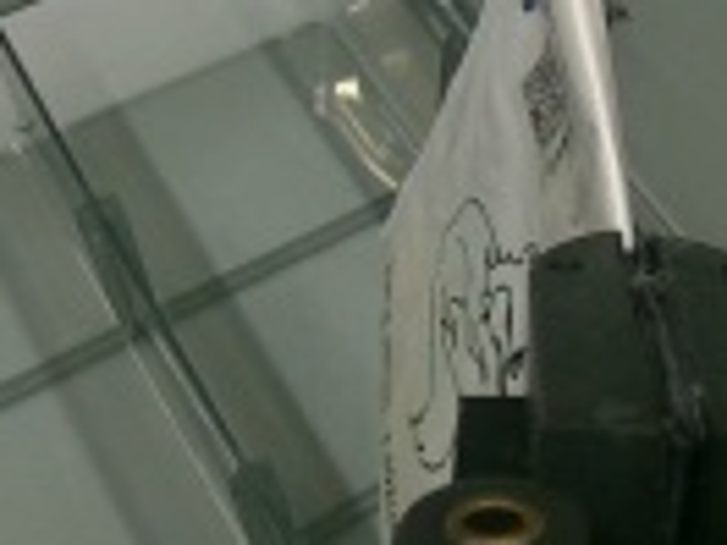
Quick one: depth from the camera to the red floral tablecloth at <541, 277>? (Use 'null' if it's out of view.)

null

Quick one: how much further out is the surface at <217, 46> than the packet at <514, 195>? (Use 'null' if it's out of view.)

4.7 inches.

